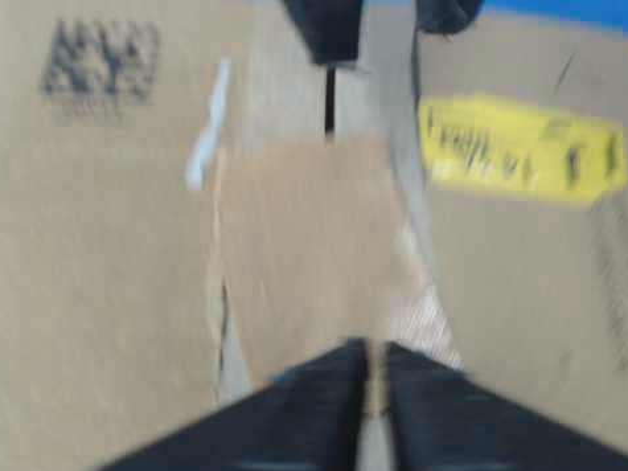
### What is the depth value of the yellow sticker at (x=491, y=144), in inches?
9.6 in

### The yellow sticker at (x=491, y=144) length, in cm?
6.1 cm

